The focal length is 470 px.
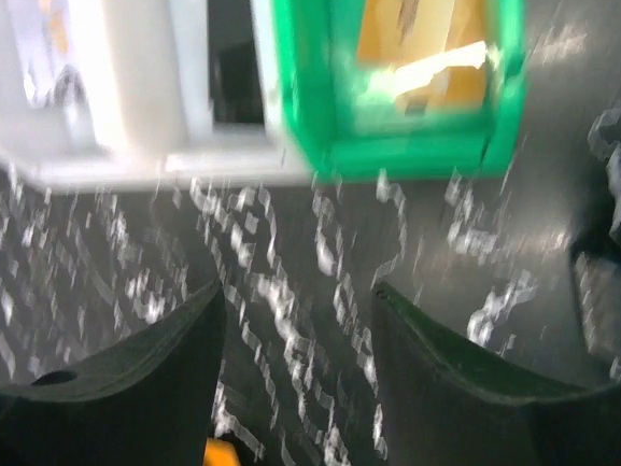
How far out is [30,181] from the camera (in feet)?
1.423

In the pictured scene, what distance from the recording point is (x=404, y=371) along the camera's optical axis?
0.101 m

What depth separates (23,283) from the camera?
0.477 meters

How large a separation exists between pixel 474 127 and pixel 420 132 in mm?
34

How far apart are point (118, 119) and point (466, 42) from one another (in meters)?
0.223

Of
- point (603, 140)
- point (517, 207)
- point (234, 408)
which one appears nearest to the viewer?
point (603, 140)

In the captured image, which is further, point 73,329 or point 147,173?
point 73,329

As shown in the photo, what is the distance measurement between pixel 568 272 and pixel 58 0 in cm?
42.2

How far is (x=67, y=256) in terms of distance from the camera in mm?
447

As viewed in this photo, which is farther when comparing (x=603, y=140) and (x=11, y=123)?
(x=11, y=123)

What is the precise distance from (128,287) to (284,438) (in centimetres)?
20.1

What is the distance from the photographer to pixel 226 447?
43.0 cm

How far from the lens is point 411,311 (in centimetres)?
11.4

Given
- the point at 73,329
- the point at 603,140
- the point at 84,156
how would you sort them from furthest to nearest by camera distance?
the point at 73,329
the point at 84,156
the point at 603,140

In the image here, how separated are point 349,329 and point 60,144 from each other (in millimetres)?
283

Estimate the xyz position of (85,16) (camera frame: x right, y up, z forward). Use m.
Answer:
(-0.136, 0.131, 0.277)

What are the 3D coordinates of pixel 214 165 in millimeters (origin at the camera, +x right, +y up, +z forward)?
(-67, 47, 324)

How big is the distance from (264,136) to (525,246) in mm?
194

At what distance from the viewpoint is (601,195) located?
292mm

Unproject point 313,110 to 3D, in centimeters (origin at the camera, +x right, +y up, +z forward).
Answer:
(0.2, 7.4, 28.1)

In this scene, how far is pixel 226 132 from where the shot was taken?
1.138 feet

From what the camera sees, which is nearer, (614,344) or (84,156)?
(614,344)

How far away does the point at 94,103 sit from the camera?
0.291 m
